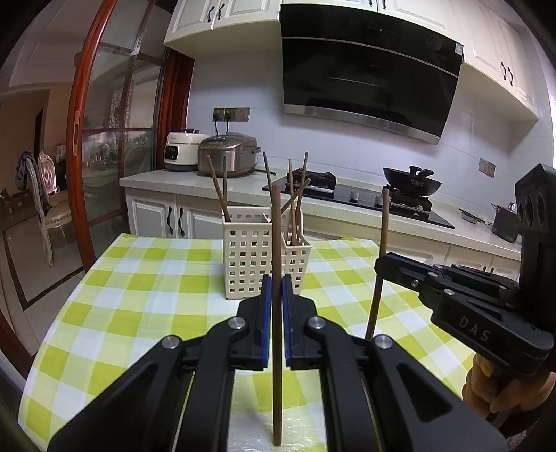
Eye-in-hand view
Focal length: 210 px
**Question:** Which one is closer to the lens, the cream perforated utensil basket at x=251, y=259 or the point at x=128, y=82, in this image?
**Answer:** Going with the cream perforated utensil basket at x=251, y=259.

**Question:** Which one is closer to the lens, the point at x=127, y=290 or the point at x=375, y=211, in this image?
**Answer:** Going with the point at x=127, y=290.

**Question:** Which one is closer to the lens, the point at x=128, y=244 or the point at x=451, y=148, in this image?
**Answer:** Going with the point at x=128, y=244.

**Question:** How far is the point at x=455, y=186 from where the picture was taken? (in millimeters)
**Answer:** Its depth is about 1007 mm.

**Question:** What distance is there between the cream perforated utensil basket at x=251, y=259 and the point at x=128, y=244? (in millimeters)
**Answer:** They're about 386 mm apart.

